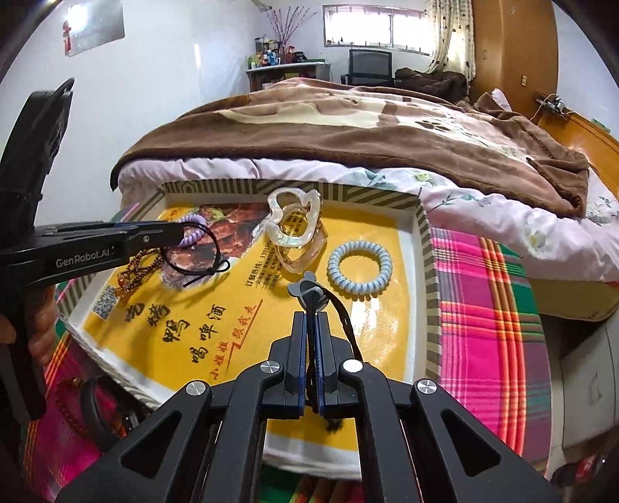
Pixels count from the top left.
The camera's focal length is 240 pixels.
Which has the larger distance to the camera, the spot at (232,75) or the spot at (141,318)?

the spot at (232,75)

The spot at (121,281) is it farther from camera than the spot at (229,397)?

yes

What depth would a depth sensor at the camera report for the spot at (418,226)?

200 mm

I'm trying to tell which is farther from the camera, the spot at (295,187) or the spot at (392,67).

the spot at (392,67)

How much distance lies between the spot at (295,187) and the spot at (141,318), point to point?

191 mm

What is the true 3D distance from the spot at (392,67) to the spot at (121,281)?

2623 mm

